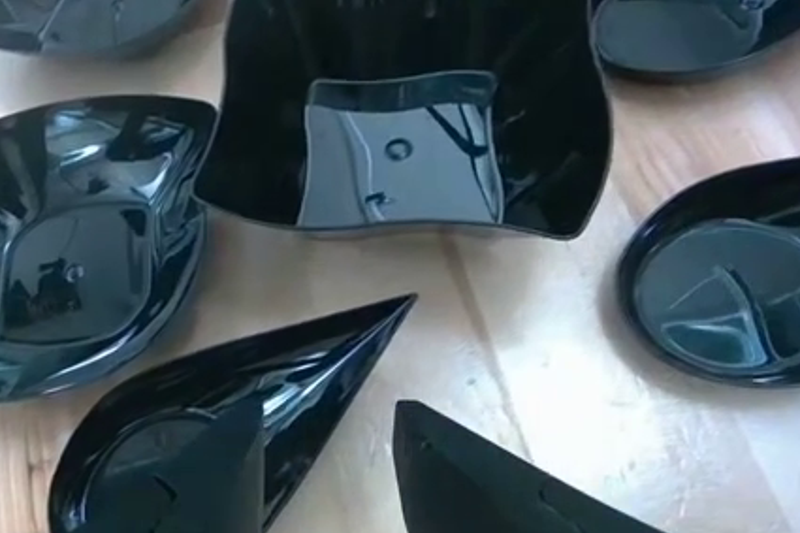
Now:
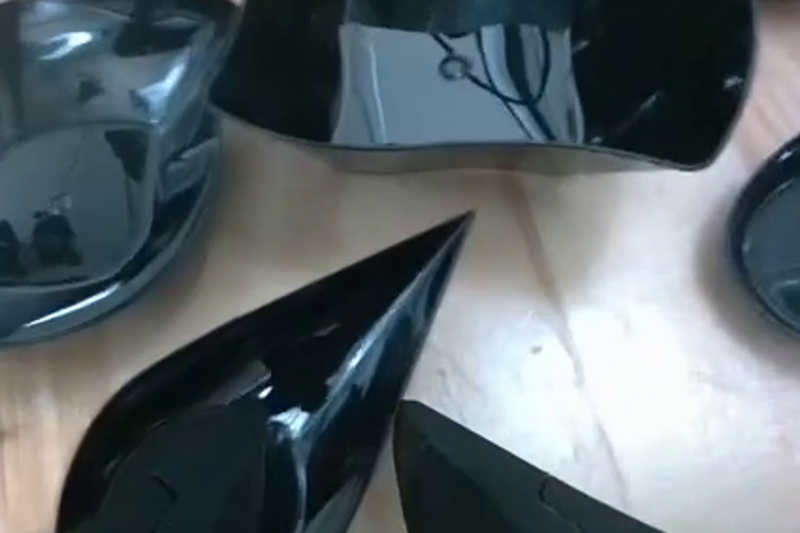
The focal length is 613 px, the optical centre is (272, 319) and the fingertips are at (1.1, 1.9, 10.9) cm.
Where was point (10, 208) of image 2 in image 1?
[31, 277]
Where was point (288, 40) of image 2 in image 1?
[262, 131]
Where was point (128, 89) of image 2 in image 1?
[129, 185]
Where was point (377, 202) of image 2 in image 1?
[339, 262]
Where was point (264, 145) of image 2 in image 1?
[242, 222]
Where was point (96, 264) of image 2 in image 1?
[104, 323]
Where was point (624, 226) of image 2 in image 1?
[540, 276]
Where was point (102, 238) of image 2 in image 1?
[108, 300]
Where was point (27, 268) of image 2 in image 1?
[47, 327]
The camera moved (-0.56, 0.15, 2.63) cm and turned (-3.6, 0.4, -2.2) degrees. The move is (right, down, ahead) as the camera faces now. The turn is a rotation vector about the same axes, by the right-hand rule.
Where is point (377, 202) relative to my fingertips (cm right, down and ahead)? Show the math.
Same point in image 1: (339, 262)
Lens distortion: small
With the camera's turn undone = (339, 262) rotated by (3.6, -0.4, 2.2) degrees = (338, 225)
Disparity in x = 338 - 377 = -39 px
Pixels from centre = 338 - 272 = 66 px
Depth = (focal length · move right - pixels from centre · move ahead) / disparity = (613 · (-0.56) - 66 · 2.63) / (-39) = (-343.28 - 173.58) / (-39) = -516.86 / (-39) = 13.3 cm
Right of the camera = (x - centre x) · depth / focal length = (377 - 272) · 13.3 / 613 = 2.3 cm
Down from the camera = (y - centre y) · depth / focal length = (202 - 319) · 13.3 / 613 = -2.5 cm
Offset = (right, down, depth) - fingertips = (2.3, -2.5, 13.3) - (1.1, 1.9, 10.9) = (1.2, -4.4, 2.4) cm
Would closing now pinch that exact spot? no
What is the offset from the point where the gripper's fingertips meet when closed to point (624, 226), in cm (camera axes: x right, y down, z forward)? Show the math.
Same point in image 1: (540, 276)
Lens distortion: small
With the camera's turn undone = (540, 276) rotated by (3.6, -0.4, 2.2) degrees = (539, 248)
Disparity in x = 539 - 624 = -85 px
Pixels from centre = 539 - 272 = 267 px
Depth = (focal length · move right - pixels from centre · move ahead) / disparity = (613 · (-0.56) - 267 · 2.63) / (-85) = (-343.28 - 702.21) / (-85) = -1045.49 / (-85) = 12.3 cm
Right of the camera = (x - centre x) · depth / focal length = (624 - 272) · 12.3 / 613 = 7.1 cm
Down from the camera = (y - centre y) · depth / focal length = (226 - 319) · 12.3 / 613 = -1.9 cm
Offset = (right, down, depth) - fingertips = (7.1, -1.9, 12.3) - (1.1, 1.9, 10.9) = (6.0, -3.8, 1.4) cm
Would closing now pinch that exact spot? no
